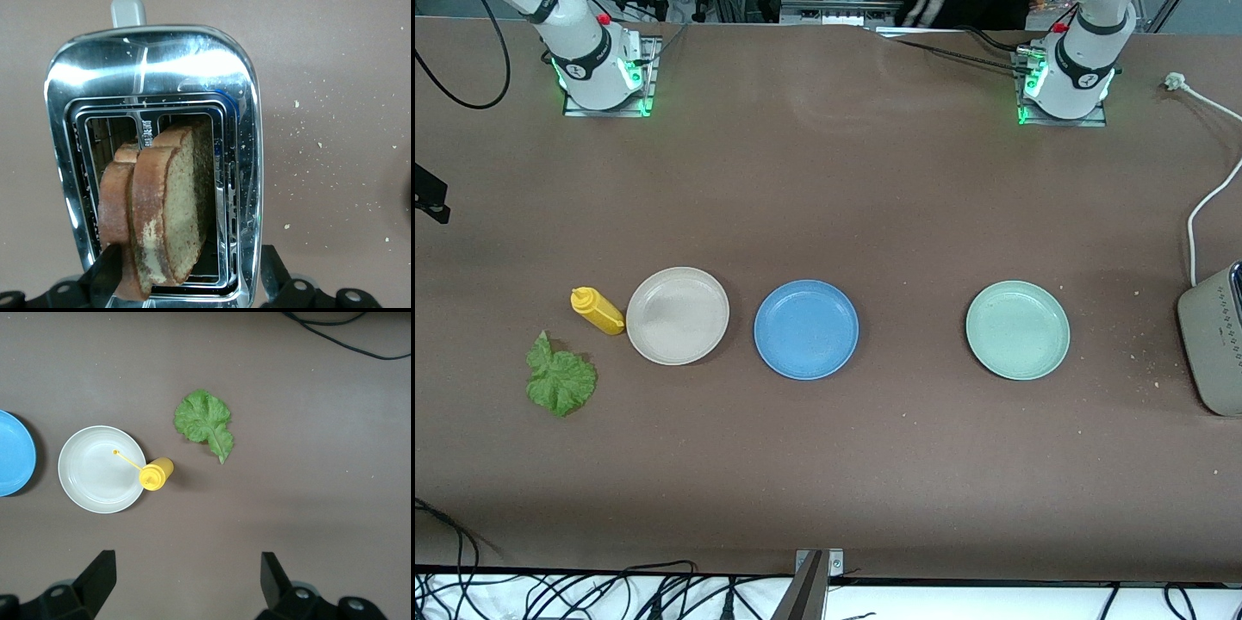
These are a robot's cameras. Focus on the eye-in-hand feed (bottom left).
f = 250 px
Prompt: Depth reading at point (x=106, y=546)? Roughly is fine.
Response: Approximately 60 centimetres.

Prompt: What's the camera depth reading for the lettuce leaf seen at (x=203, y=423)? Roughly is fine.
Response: The lettuce leaf seen at (x=203, y=423) sits about 55 centimetres away.

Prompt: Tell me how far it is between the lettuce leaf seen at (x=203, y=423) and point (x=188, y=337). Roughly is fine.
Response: Around 19 centimetres, point to point.

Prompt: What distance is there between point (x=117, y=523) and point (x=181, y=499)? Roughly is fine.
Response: Straight line: 16 centimetres.

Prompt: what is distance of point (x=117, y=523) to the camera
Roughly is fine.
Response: It's 60 centimetres away.

